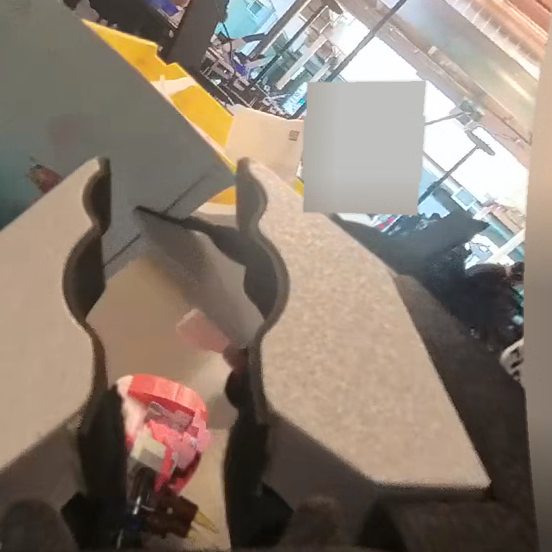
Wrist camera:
Let me check the distance from the spot at pixel (x=197, y=411) to the spot at pixel (x=14, y=196). I need it in inches. It comes to 5.2 inches.
I need to know which is nearer the camera, the spot at pixel (x=71, y=113) or the spot at pixel (x=66, y=429). I'd say the spot at pixel (x=66, y=429).
Could you estimate how far the spot at pixel (x=259, y=428) is from the camera, in inches? That's 3.1 inches.
Would you say the spot at pixel (x=14, y=196) sits under 4 inches away from the camera? no
Please give distance of the spot at pixel (x=253, y=195) from the spot at pixel (x=71, y=113). I need it in inches. Roughly 3.4 inches in a straight line.
